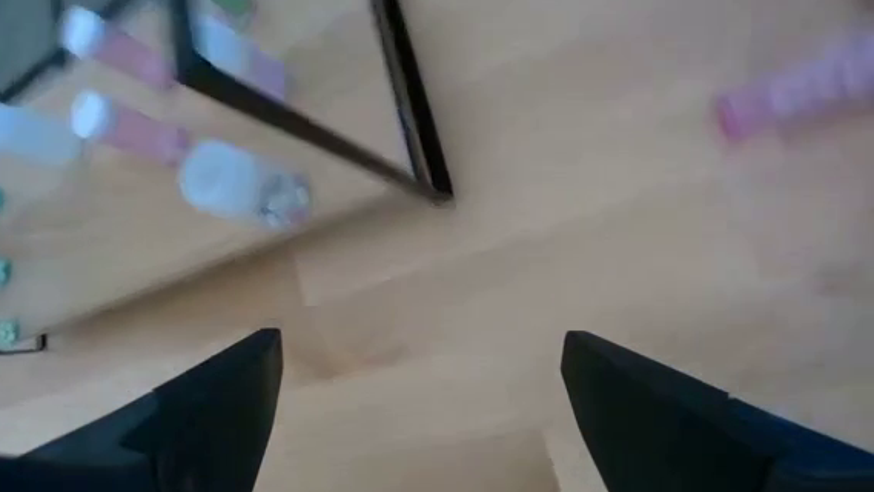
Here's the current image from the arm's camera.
Pushing the pink bottle seen at x=828, y=83 to the white bottle seen at x=16, y=131 moves it, in depth from the camera, farther
The pink bottle seen at x=828, y=83 is, relative to the gripper in this image, on the right.
The side of the image the white cap seen at x=94, y=116 must move toward to reach the pink bottle seen at x=828, y=83 is the right.
The correct sideways move for the gripper to avoid the white bottle seen at x=16, y=131 is to the right.
